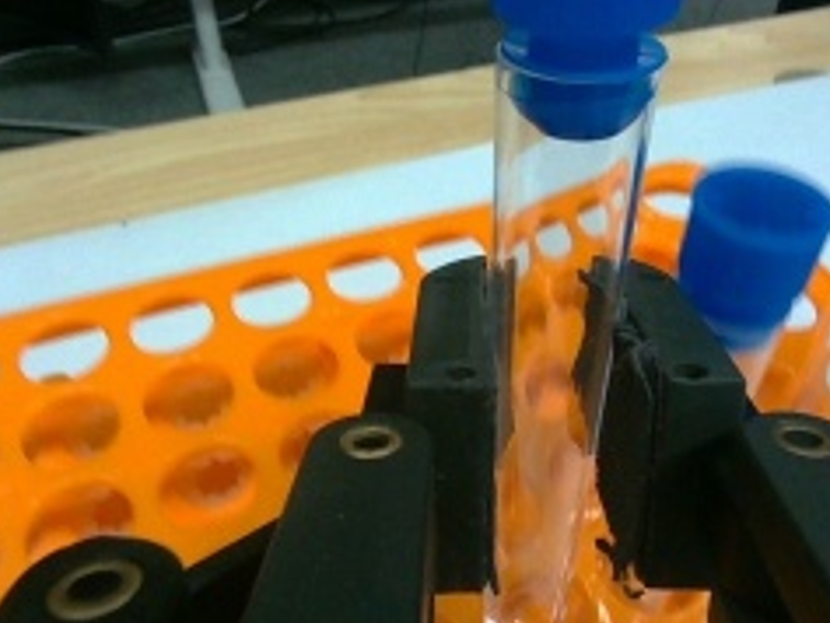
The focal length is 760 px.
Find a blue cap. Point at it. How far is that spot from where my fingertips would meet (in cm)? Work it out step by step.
Where the fingertips would meet: pixel (534, 349), depth ≈ 11.4 cm
Blue cap: pixel (733, 260), depth ≈ 8.4 cm
Ahead = object depth − fingertip depth = 8.4 − 11.4 = -3.0 cm
Right of the fingertips ≈ 2.0 cm
Down from the fingertips ≈ -1.2 cm
Straight-line distance = √(ahead² + right² + down²) = √((-3.0)² + 2.0² + (-1.2)²) = 3.8 cm
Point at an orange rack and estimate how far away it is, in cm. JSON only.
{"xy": [110, 411], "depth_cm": 15.4}
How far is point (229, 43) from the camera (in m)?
1.72
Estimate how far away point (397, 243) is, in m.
0.19
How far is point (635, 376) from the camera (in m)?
0.08
